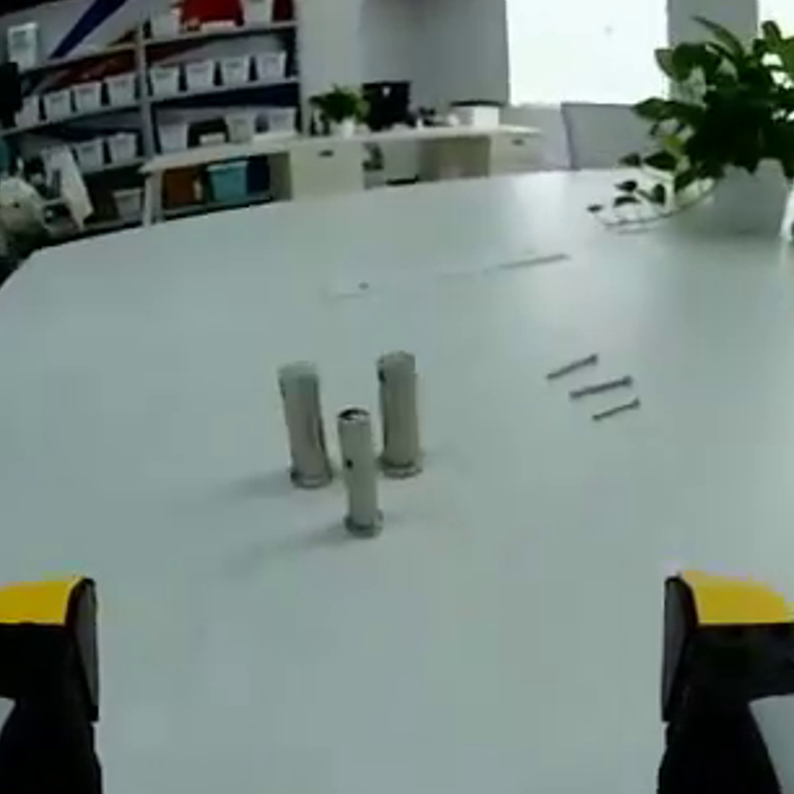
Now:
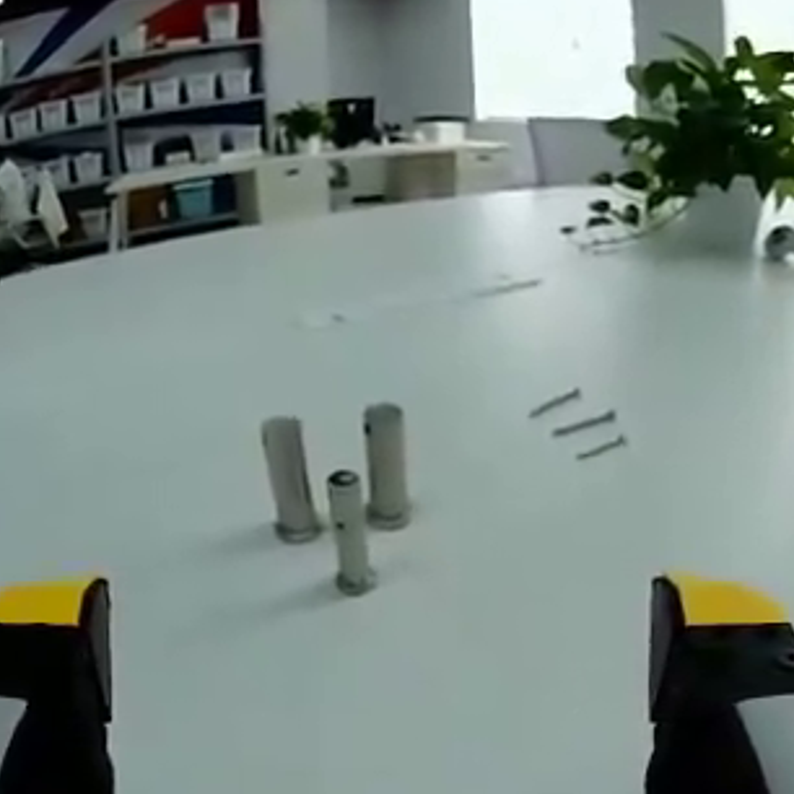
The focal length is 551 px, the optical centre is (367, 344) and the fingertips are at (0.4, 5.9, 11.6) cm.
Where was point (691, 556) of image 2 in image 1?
[706, 525]
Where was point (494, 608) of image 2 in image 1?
[503, 560]
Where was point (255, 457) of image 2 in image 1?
[273, 407]
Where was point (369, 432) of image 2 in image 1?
[383, 379]
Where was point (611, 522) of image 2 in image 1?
[623, 486]
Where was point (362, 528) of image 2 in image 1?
[373, 471]
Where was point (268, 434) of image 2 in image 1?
[286, 384]
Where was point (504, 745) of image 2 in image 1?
[510, 705]
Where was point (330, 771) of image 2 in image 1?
[332, 718]
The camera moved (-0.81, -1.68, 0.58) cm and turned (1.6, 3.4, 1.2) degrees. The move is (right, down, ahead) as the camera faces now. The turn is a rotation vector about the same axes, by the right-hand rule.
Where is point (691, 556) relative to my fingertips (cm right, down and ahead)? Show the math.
Same point in image 1: (706, 525)
Lens distortion: too large to triangulate
Depth by eye ~ 22.5 cm
Right of the camera ~ 16.1 cm
Down from the camera ~ 10.6 cm
From the fingertips = (right, down, depth) - fingertips = (16.1, 10.6, 22.5) - (0.4, 5.9, 11.6) = (15.7, 4.7, 10.9) cm
Between the fingers? no
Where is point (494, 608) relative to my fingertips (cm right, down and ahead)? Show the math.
Same point in image 1: (503, 560)
Lens distortion: too large to triangulate
Depth by eye ~ 21.8 cm
Right of the camera ~ 5.6 cm
Down from the camera ~ 11.6 cm
From the fingertips = (right, down, depth) - fingertips = (5.6, 11.6, 21.8) - (0.4, 5.9, 11.6) = (5.2, 5.7, 10.2) cm
Between the fingers? no
